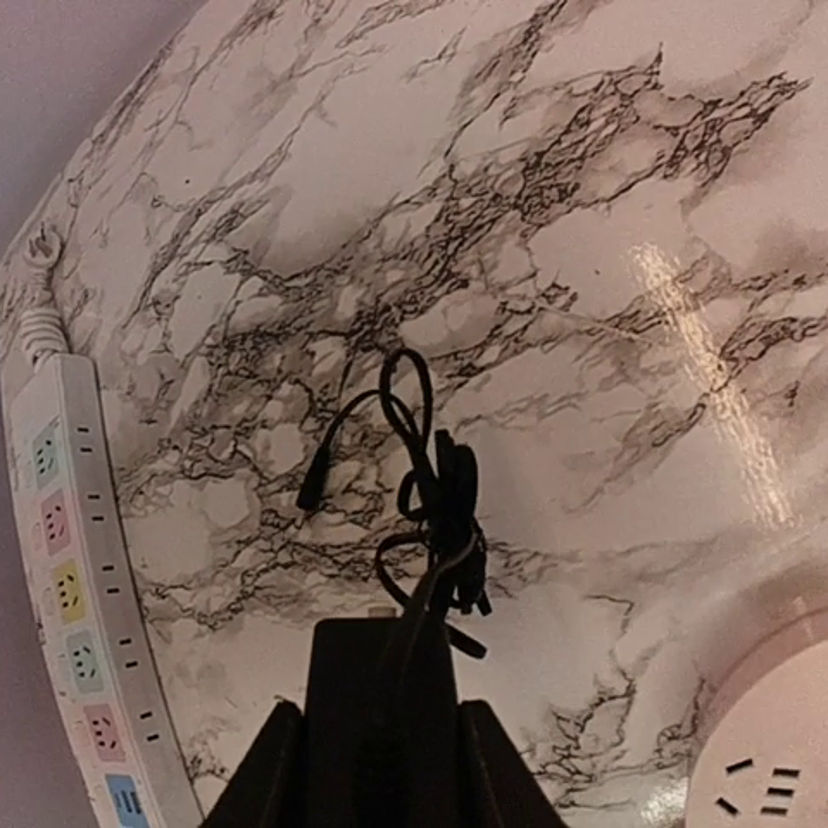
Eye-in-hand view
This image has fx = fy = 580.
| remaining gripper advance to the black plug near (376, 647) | 0.01 metres. |
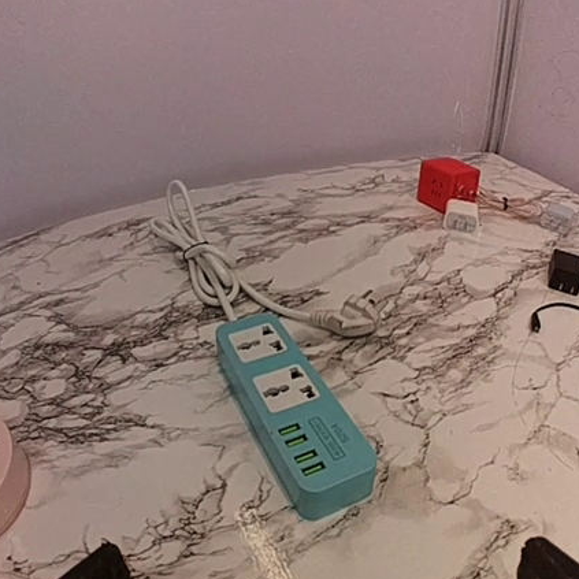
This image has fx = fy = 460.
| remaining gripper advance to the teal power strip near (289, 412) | 0.17 metres. |
